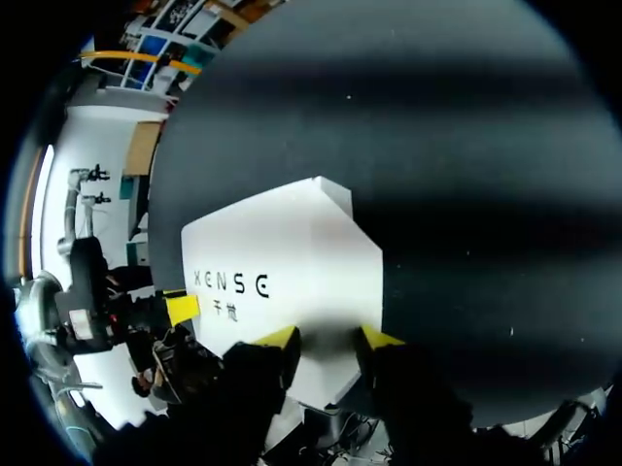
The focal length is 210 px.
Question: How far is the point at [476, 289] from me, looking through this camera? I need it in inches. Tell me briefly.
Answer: I'd say 3.8 inches.

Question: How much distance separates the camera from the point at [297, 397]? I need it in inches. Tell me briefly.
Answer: Close to 4.7 inches.

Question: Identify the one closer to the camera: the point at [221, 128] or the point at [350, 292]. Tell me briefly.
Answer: The nearer one is the point at [350, 292].

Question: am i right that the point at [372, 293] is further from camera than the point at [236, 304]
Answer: No.

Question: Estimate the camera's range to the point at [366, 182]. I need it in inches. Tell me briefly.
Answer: The depth is 5.2 inches.

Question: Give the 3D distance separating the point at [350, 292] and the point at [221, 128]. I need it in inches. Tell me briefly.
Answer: 11.3 inches

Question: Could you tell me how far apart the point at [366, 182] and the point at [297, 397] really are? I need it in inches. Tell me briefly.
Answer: Estimated: 6.4 inches.

